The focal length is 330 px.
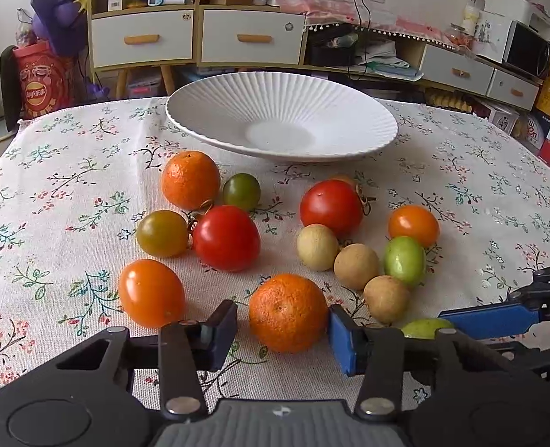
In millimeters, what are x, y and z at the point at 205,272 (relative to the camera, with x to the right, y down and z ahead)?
(-40, 28, 182)

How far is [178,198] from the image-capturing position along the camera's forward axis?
0.210 m

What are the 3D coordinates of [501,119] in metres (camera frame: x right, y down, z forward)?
(1.220, -0.573, 1.409)

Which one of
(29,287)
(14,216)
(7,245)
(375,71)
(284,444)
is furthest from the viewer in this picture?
(375,71)

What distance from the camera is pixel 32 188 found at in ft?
0.744

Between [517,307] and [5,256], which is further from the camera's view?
[5,256]

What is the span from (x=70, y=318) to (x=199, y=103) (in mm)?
227

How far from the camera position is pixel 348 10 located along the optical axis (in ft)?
3.378

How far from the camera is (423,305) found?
17.6cm

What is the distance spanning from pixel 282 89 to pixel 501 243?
0.277m

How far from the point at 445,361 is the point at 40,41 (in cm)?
138.8

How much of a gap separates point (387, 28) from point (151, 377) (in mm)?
1345

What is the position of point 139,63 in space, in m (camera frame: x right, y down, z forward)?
(-0.466, -0.552, 0.971)

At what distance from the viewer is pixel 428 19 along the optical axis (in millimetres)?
1275

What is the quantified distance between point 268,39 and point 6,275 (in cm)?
110.6

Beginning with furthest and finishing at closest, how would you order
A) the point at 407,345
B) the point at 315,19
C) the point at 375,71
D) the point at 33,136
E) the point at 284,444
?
the point at 375,71 → the point at 315,19 → the point at 33,136 → the point at 407,345 → the point at 284,444

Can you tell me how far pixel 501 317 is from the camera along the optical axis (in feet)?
0.417

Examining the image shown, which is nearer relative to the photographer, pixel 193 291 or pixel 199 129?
pixel 193 291

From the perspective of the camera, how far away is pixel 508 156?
1.266 feet

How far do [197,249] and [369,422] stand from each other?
0.139m

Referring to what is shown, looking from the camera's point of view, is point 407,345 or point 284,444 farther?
point 407,345

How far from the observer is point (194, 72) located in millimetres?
1112

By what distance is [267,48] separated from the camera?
1.047 meters
